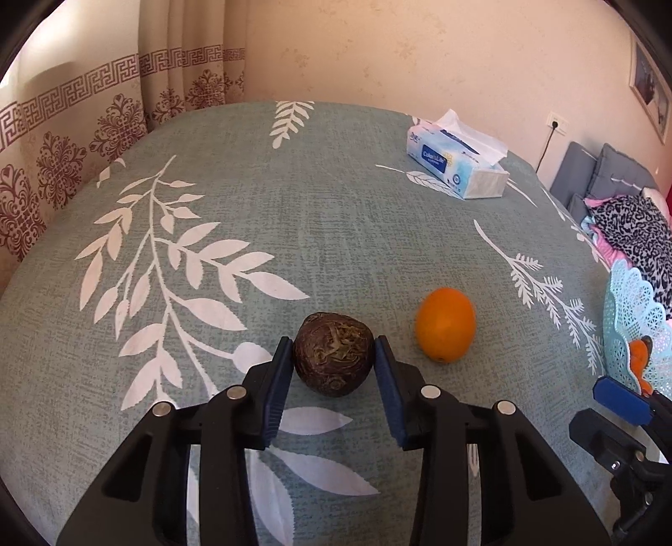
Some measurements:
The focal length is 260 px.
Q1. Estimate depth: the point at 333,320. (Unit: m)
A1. 0.117 m

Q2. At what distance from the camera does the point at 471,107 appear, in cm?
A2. 83.6 cm

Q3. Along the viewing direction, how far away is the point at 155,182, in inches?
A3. 8.6 in

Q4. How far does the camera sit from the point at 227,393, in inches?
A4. 3.0 in

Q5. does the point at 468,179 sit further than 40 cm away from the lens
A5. No

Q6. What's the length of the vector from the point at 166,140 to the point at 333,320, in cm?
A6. 38.2 cm

